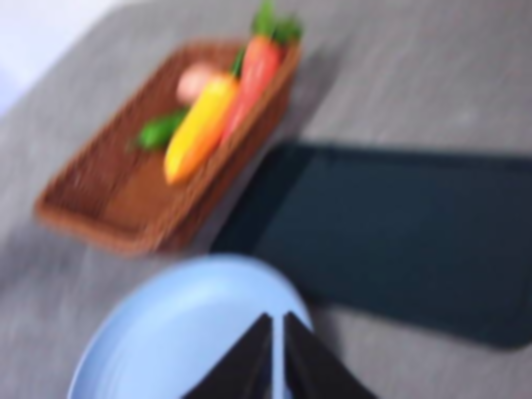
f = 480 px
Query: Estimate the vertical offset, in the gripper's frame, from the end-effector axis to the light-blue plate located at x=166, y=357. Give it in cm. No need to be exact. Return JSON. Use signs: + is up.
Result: {"up_cm": -18}
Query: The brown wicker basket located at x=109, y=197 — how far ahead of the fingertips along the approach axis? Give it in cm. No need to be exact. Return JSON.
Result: {"result_cm": 40}
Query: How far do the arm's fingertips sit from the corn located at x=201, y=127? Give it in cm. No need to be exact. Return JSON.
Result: {"result_cm": 38}
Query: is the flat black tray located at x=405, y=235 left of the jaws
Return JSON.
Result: {"result": false}
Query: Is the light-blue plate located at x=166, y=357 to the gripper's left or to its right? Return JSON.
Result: {"result": "left"}
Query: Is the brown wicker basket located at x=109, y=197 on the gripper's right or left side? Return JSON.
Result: {"result": "left"}
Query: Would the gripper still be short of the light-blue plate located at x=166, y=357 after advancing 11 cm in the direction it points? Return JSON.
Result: {"result": true}
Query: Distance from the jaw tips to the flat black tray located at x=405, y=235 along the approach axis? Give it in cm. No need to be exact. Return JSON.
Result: {"result_cm": 24}
